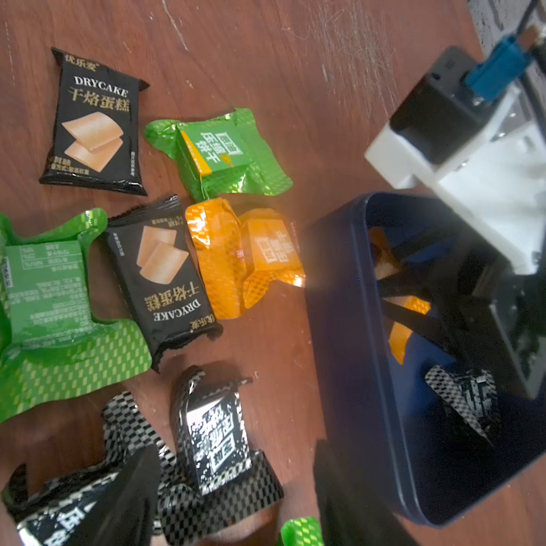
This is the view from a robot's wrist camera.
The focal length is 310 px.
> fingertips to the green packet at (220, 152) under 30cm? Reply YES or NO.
YES
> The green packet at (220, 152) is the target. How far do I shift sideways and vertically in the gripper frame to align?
left by 1.2cm and up by 6.8cm
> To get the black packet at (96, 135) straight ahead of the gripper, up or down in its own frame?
up
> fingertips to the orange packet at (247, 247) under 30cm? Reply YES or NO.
YES
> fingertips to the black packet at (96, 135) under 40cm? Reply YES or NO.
YES
